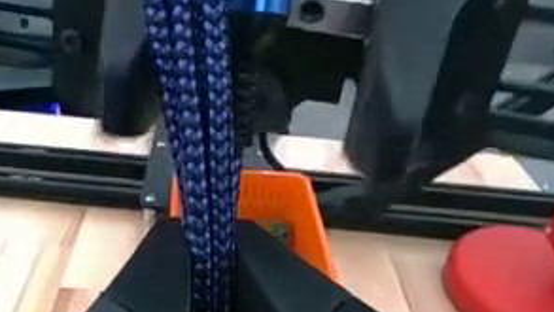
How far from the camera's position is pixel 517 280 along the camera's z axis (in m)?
0.528

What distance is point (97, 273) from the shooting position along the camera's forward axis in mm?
485

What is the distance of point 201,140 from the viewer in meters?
0.089

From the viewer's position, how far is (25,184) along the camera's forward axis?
1.822ft

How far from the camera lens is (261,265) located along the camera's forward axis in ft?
0.286

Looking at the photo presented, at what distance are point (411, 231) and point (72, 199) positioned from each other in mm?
319

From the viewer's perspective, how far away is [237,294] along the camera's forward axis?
0.091 meters

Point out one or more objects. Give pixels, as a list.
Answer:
- coiled purple-blue braided USB cable [195, 25]

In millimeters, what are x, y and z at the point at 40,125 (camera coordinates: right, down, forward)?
(-272, -35, 670)

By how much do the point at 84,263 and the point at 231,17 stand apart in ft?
1.461

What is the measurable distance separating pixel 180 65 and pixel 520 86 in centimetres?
10.9

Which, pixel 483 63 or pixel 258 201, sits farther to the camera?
pixel 258 201

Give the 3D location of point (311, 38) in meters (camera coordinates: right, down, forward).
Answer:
(0.008, -0.031, 0.165)

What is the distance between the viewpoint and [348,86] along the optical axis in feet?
0.586

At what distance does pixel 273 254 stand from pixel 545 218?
2.008 ft

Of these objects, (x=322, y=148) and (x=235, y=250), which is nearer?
(x=235, y=250)

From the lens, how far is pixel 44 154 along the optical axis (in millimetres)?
602

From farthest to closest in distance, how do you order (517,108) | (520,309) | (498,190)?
(498,190), (520,309), (517,108)
